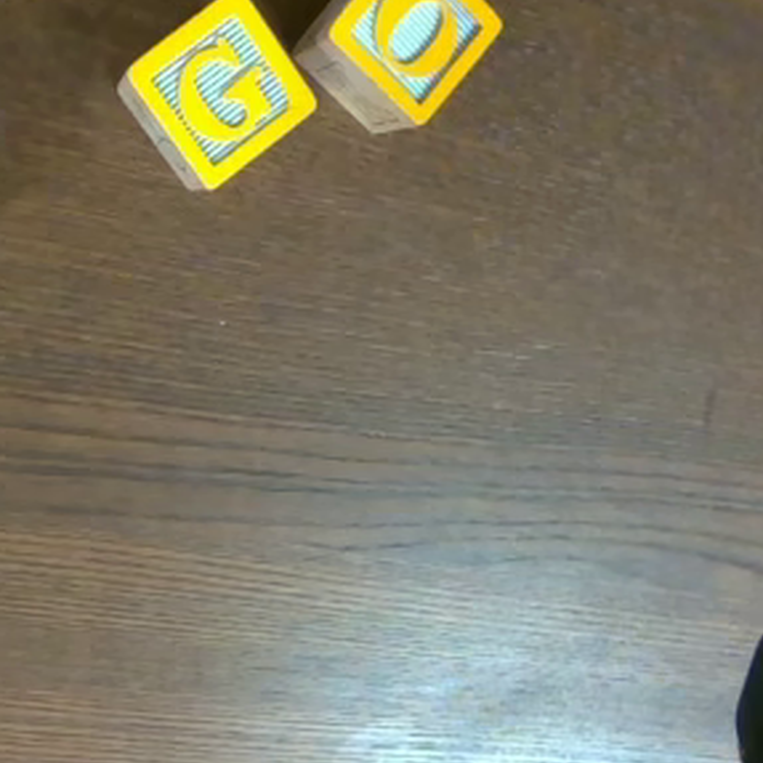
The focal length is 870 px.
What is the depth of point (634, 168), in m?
0.241
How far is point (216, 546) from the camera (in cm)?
23.8
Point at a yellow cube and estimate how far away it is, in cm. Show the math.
Pixel: (216, 94)
Endpoints: (155, 141), (280, 45)
Span in pixels = √((280 − 155)² + (141 − 45)²) = 158 px
Real span ≈ 3.3 cm
Depth = focal length × real span / span in pixels = 870 × 3.3 / 158 = 18.2 cm
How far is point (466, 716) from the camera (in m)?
0.269
